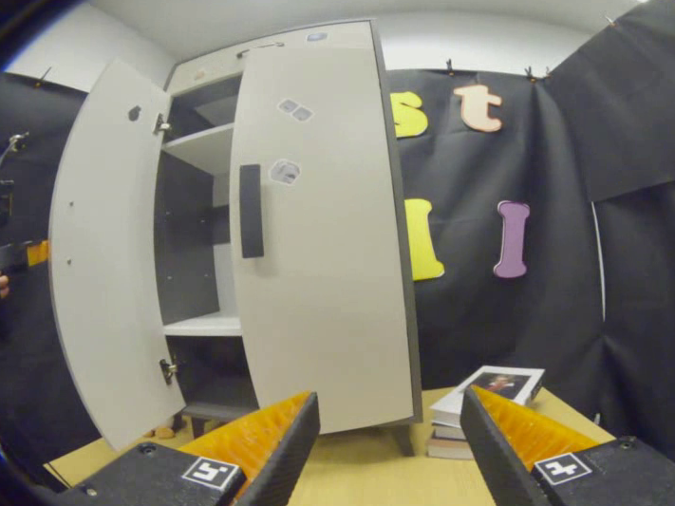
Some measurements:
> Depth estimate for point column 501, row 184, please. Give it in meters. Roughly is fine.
around 0.90 meters
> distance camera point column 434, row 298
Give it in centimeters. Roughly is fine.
around 92 centimeters
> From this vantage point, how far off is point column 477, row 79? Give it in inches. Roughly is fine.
around 38 inches
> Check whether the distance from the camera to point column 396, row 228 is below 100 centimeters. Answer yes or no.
yes
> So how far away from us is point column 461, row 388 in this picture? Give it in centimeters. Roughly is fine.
around 61 centimeters
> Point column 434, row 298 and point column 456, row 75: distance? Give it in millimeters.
around 1053 millimeters
